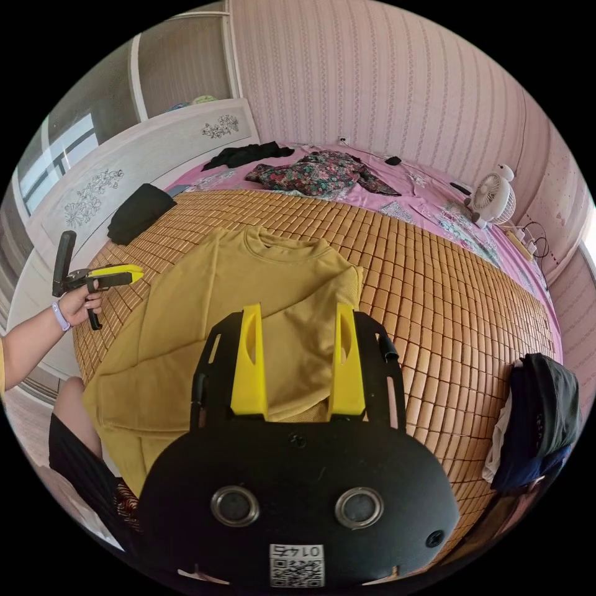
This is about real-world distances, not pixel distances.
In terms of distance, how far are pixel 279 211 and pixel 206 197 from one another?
388mm

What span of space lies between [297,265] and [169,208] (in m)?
0.704

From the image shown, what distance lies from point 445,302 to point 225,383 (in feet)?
1.212

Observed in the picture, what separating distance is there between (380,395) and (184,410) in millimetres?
253

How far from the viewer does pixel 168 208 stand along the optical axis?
56.6 centimetres

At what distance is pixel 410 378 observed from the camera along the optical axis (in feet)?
0.664

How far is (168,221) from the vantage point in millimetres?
500

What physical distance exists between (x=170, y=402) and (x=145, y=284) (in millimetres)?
309

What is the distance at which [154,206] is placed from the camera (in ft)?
1.740

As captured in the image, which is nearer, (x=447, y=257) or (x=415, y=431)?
(x=415, y=431)

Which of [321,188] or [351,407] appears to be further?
[321,188]

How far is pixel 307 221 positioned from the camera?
0.403m

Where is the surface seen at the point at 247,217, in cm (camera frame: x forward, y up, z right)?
(43.7, 23.8, -14.1)

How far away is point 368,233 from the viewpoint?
37.0cm

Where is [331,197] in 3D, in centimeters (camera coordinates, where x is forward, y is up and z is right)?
(47.6, 33.0, 10.5)

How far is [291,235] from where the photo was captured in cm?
37.6

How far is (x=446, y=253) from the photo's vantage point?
1.083 ft

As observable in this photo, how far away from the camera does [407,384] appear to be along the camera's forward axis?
199mm

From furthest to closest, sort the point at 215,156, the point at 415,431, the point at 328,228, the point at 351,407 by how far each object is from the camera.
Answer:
the point at 215,156 > the point at 328,228 > the point at 415,431 > the point at 351,407

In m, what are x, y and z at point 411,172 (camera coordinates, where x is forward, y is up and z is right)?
(0.654, 0.700, 0.610)

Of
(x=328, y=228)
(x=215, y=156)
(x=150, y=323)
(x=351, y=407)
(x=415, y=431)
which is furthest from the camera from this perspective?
(x=215, y=156)

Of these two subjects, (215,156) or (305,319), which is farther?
(215,156)
